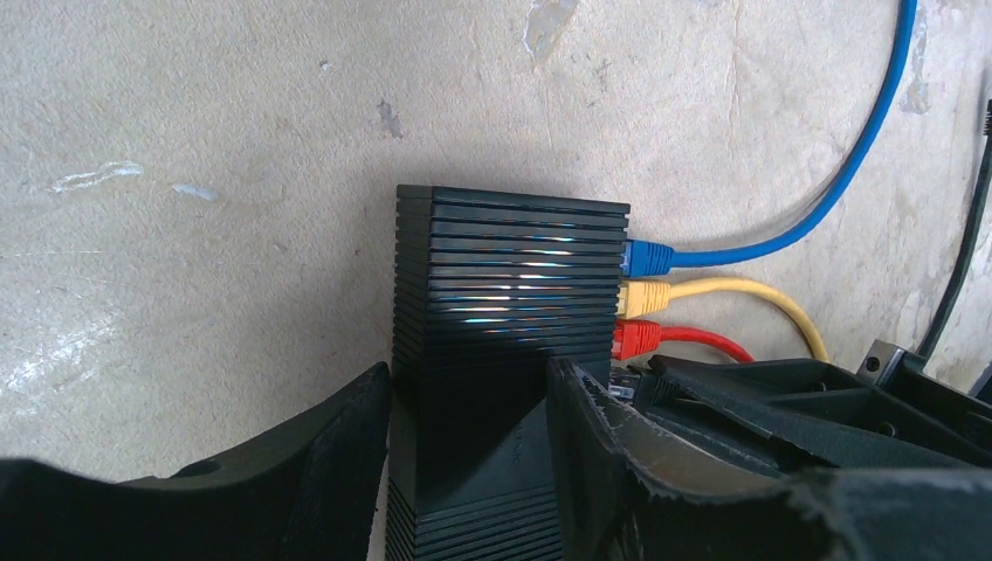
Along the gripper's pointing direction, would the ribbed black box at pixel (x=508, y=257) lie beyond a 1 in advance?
No
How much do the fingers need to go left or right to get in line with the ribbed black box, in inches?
Right by 0.4 in
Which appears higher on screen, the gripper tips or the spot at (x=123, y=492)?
The gripper tips
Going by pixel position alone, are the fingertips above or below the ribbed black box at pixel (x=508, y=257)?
Below
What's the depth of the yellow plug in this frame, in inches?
6.8 in
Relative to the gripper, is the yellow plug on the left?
No
